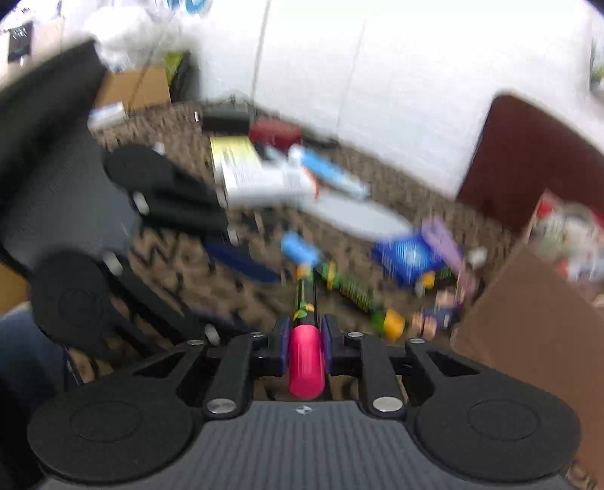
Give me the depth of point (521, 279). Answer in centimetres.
About 14.1 centimetres.

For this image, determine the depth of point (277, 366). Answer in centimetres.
Around 9.3 centimetres.

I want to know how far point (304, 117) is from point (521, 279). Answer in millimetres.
Roughly 600 millimetres.

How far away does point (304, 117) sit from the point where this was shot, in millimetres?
About 606 millimetres from the camera.

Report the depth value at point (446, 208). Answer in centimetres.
It's roughly 38.7 centimetres from the lens.

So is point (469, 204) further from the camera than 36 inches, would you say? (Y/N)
N

